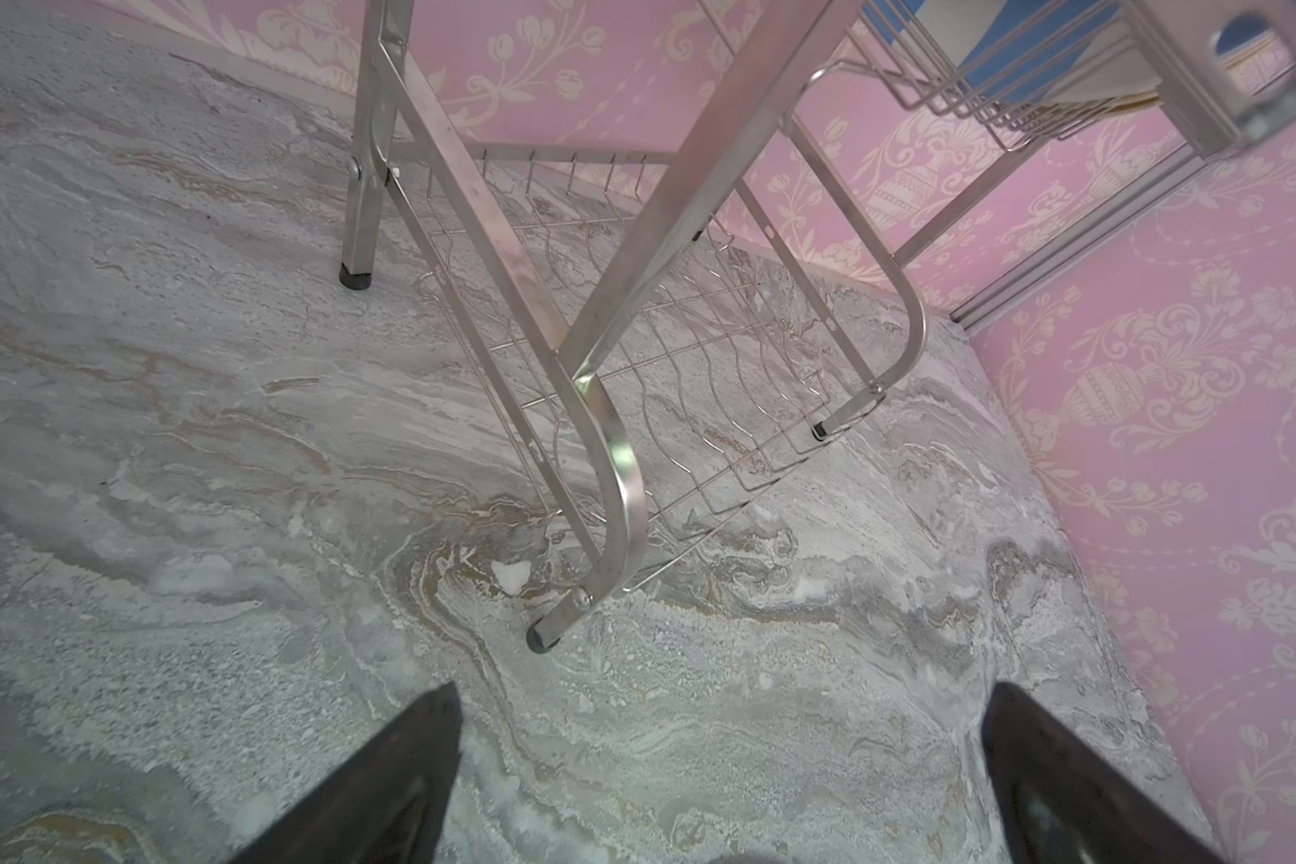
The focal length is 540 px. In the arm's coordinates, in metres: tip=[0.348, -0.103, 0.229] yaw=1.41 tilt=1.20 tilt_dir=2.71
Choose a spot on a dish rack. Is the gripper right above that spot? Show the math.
Dish rack: pixel (621, 468)
Going straight down, the gripper lands at: (436, 797)
Error right in the picture ~ 0.008 m
Error up in the picture ~ 0.086 m
Picture right, in the arm's axes = (cos(yaw), sin(yaw)) = (cos(1.41), sin(1.41)) = (0.160, 0.987)
Picture up, in the arm's axes = (-sin(yaw), cos(yaw)) = (-0.987, 0.160)
Move = error right * picture right + error up * picture up = 0.008 * (0.160, 0.987) + 0.086 * (-0.987, 0.160) = (-0.084, 0.022) m
Goal = tip + move = (0.348, -0.103) + (-0.084, 0.022) = (0.264, -0.081) m
Length of the move = sqrt((-0.084)**2 + 0.022**2) = 0.087 m
Lined up (within 0.02 m)? 0.087 >= 0.02, so no
